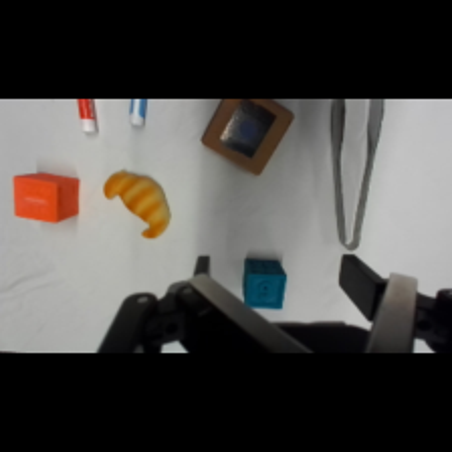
If the image were flipped top to bottom before planning, on which side, right or left, would the block seen at x=41, y=196 appear?
A) left
B) right
A
Which of the block seen at x=41, y=196 or the teal-blue cube seen at x=265, y=281 does not have the other one to its right, from the camera's view?
A) the teal-blue cube
B) the block
A
